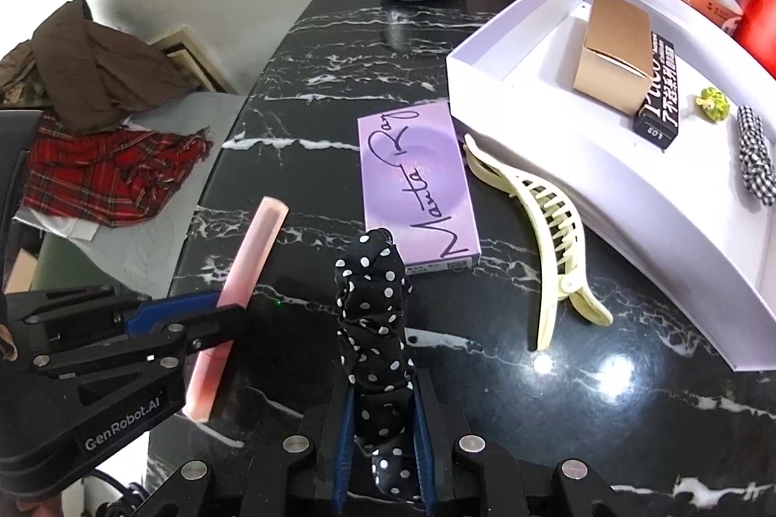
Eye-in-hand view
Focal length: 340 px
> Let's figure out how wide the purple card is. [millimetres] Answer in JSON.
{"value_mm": 49}
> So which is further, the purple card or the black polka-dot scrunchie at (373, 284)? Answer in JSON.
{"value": "purple card"}
